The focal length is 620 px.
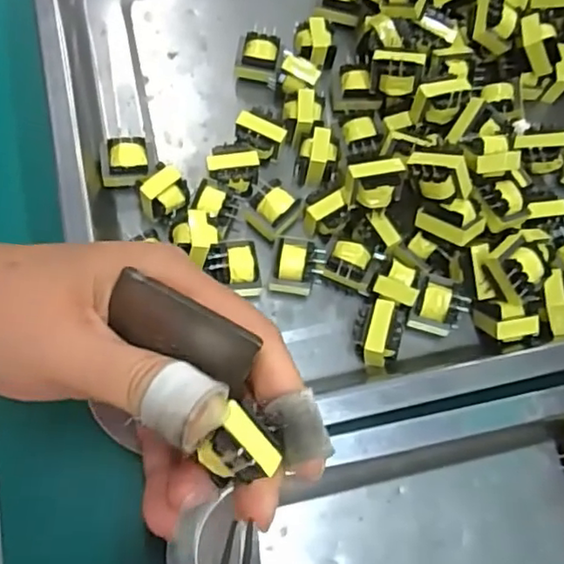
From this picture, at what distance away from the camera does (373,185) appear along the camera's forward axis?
27.1cm

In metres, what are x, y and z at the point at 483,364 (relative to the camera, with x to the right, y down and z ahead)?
(0.085, 0.035, 0.264)

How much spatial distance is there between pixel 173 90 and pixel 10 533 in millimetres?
221

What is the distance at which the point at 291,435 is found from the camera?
182 millimetres

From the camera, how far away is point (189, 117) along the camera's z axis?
320 mm

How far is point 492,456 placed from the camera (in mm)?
266

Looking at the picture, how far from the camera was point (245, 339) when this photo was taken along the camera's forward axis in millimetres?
186

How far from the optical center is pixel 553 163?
1.000 feet

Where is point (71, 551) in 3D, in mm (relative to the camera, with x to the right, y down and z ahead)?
(-87, 111, 254)

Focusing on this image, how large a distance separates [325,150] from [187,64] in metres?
0.094

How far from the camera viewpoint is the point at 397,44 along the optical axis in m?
0.301

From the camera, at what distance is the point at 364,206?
276 millimetres

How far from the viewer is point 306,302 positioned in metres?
0.286

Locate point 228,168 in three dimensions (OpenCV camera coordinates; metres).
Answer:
(-0.025, -0.053, 0.287)

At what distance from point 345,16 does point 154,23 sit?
4.06 inches
